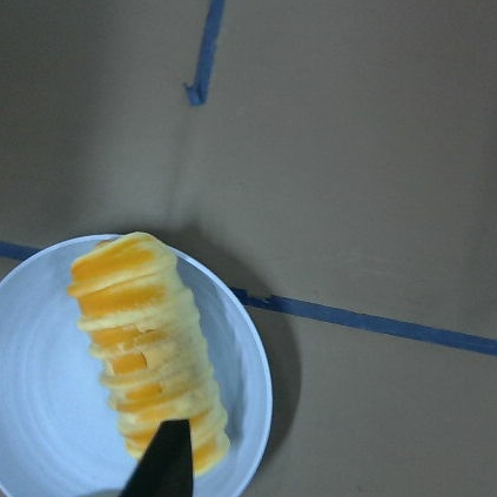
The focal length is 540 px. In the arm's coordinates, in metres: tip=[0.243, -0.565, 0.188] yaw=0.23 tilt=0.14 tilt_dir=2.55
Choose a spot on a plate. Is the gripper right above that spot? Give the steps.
Plate: at (41, 421)
Going straight down, the gripper lands at: (361, 323)
Gap right in the picture: about -0.216 m
Gap up in the picture: about -0.066 m
Picture right, in the arm's axes = (cos(yaw), sin(yaw)) = (cos(0.23), sin(0.23)) = (0.974, 0.228)
Picture up, in the arm's axes = (-sin(yaw), cos(yaw)) = (-0.228, 0.974)
Move = gap right * picture right + gap up * picture up = -0.216 * (0.974, 0.228) + (-0.066) * (-0.228, 0.974) = (-0.195, -0.114) m
New position = tip + move = (0.243, -0.565) + (-0.195, -0.114) = (0.048, -0.679) m
Distance to move = sqrt((-0.195)^2 + (-0.114)^2) = 0.226 m
Lined up (within 0.02 m)? 0.226 >= 0.02, so no
